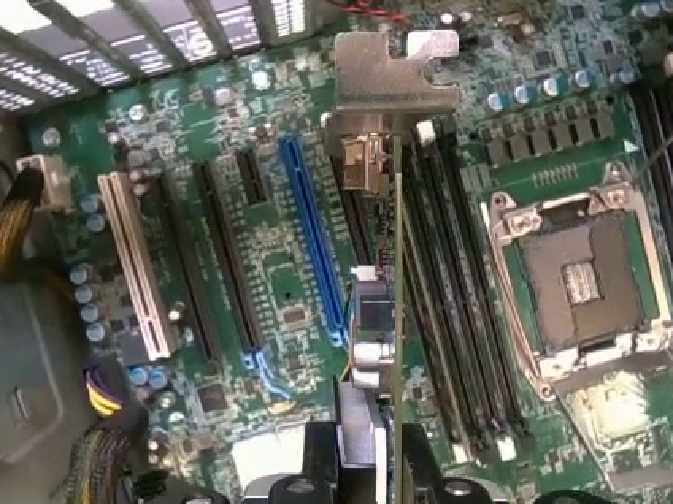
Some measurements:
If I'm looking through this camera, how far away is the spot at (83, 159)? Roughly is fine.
It's 29 centimetres away.

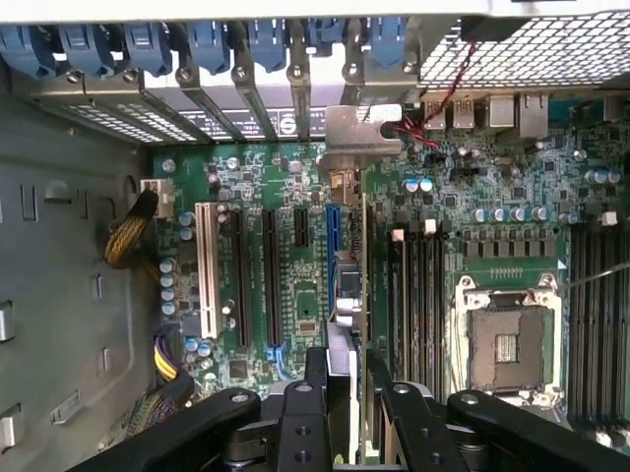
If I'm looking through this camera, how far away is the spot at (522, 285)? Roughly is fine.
It's 26 centimetres away.

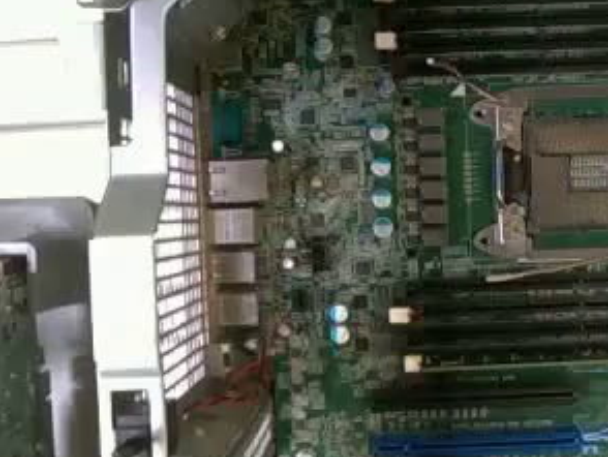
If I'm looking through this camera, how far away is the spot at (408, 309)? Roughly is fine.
It's 34 centimetres away.

